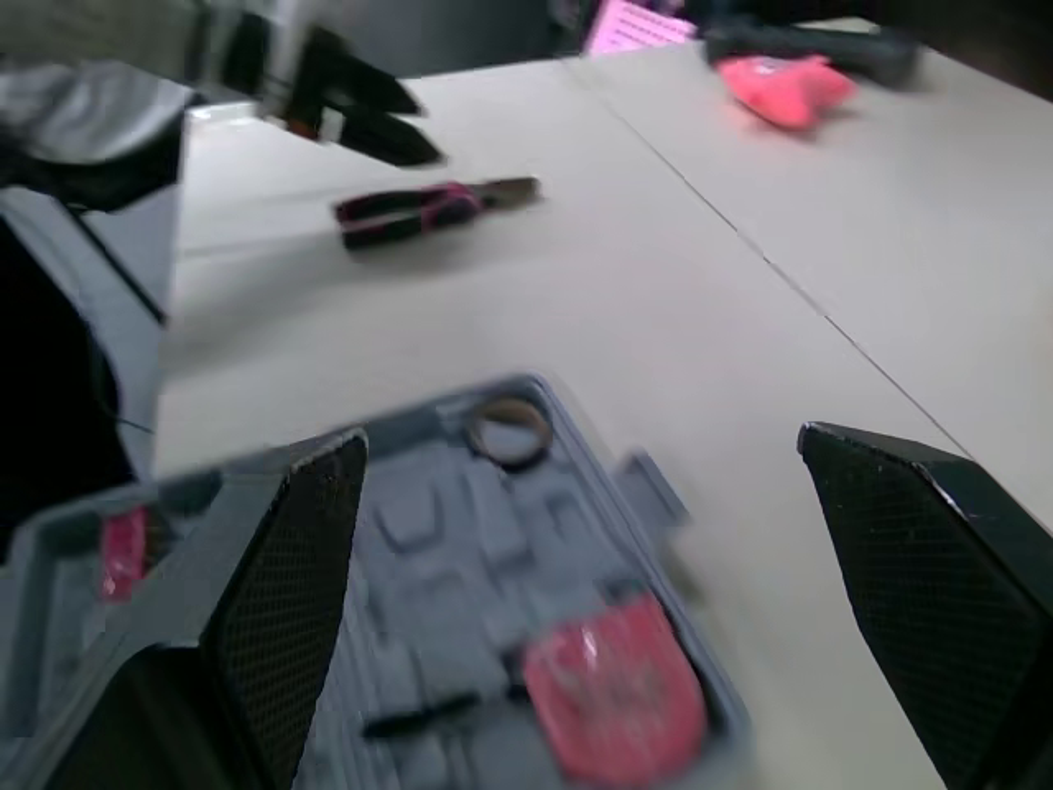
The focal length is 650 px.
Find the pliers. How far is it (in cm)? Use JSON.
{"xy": [431, 204], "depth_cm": 46.5}
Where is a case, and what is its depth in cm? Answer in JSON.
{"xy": [446, 660], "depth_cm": 24.5}
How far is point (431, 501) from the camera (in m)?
0.298
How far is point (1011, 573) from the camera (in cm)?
6.1
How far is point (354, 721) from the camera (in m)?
0.222
